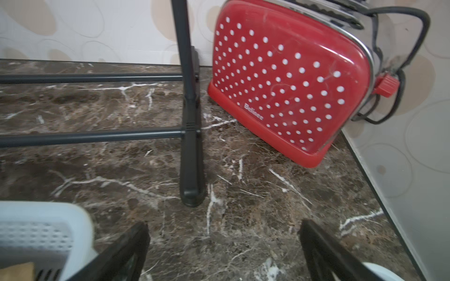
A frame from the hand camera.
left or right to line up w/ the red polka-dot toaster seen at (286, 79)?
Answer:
Right
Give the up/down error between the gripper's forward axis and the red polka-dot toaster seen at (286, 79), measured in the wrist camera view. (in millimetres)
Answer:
Up: 60 millimeters
